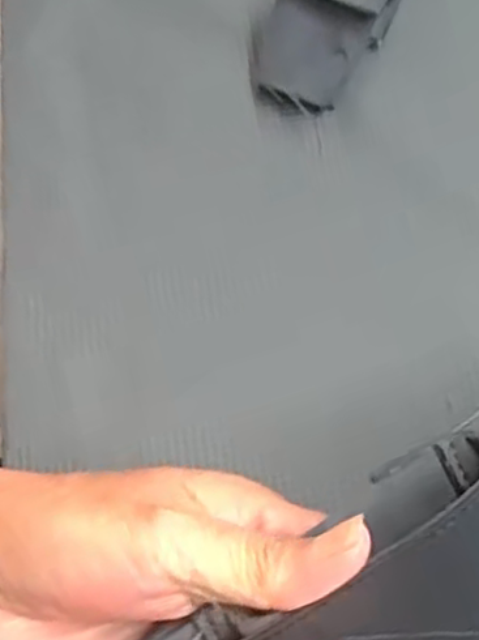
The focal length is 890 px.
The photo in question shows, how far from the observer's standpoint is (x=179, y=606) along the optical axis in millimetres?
225

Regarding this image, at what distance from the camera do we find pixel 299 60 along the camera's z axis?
1.222ft

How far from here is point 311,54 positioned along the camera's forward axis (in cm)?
37.4

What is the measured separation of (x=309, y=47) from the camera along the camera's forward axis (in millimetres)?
373

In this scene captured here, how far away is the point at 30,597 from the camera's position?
225 millimetres

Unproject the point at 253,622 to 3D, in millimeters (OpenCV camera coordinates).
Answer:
(4, 75, 222)

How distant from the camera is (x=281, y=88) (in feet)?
1.239

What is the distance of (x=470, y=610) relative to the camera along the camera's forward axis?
0.715 feet

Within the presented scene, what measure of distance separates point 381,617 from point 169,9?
0.299 meters

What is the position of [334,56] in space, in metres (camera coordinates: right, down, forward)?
(0.041, -0.113, 0.377)

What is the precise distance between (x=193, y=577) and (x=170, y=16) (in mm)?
281

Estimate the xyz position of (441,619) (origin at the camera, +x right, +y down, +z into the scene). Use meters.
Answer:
(0.051, 0.075, 0.218)

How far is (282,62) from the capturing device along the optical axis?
373mm

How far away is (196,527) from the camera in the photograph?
22.3 cm

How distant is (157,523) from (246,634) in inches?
1.40
